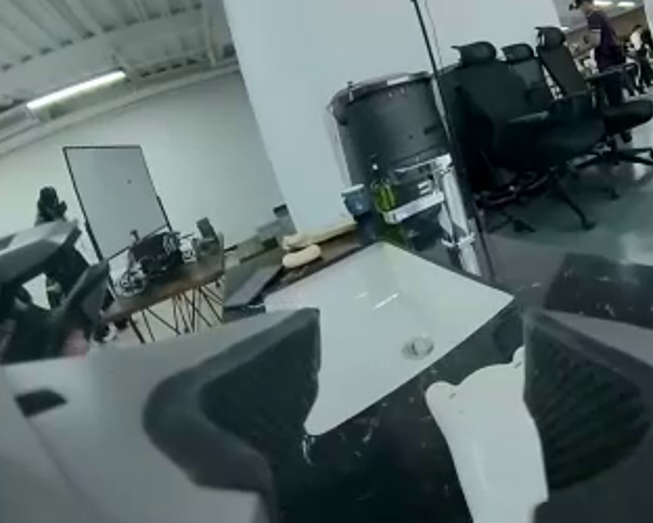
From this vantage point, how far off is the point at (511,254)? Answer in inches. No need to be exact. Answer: Roughly 19in from the viewpoint.
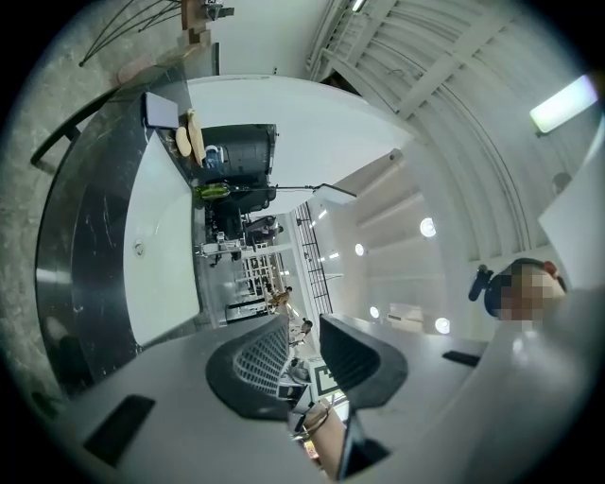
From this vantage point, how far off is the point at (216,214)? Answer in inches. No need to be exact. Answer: Roughly 59in from the viewpoint.
